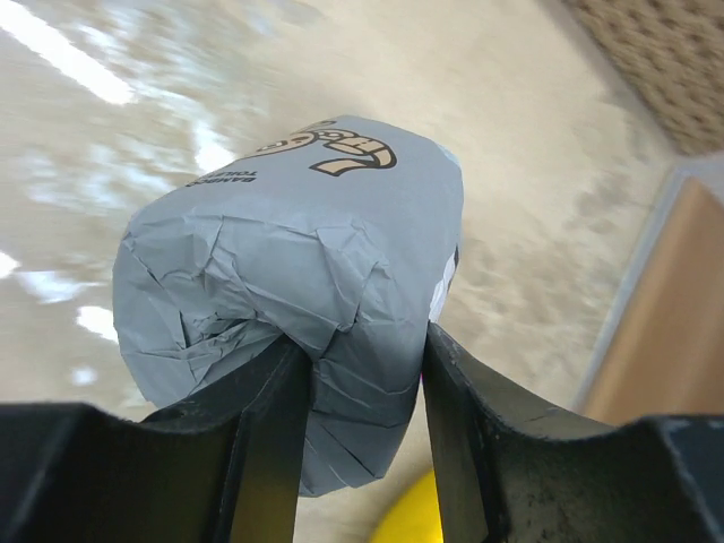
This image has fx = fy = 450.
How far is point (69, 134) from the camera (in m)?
0.209
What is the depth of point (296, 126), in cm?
24.8
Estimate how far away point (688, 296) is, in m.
0.371
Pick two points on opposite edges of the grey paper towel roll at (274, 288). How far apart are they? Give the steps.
Physical size: about 8.2 cm
Edges: (121, 242), (424, 333)
Size in the image = sqrt((424 - 121)^2 + (333 - 242)^2) = 316 px
